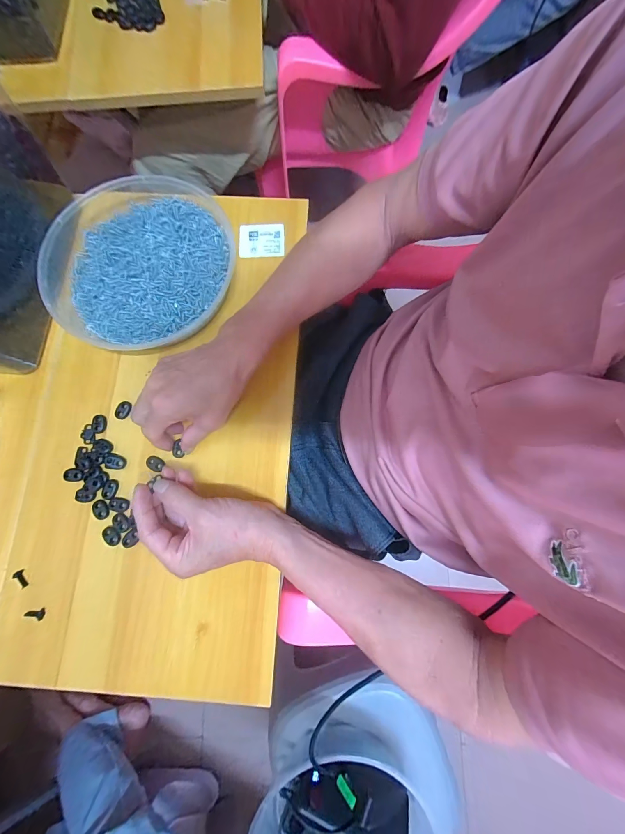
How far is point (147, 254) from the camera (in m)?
0.367
